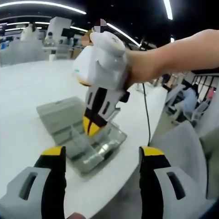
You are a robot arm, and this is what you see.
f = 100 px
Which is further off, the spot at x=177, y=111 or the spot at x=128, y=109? That's the spot at x=177, y=111.
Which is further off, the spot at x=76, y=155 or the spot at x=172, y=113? That's the spot at x=172, y=113.
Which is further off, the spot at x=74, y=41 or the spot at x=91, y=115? That's the spot at x=74, y=41.
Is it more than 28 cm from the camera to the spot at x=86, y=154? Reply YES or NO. NO
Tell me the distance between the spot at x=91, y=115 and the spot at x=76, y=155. Looks like 11.3 cm.
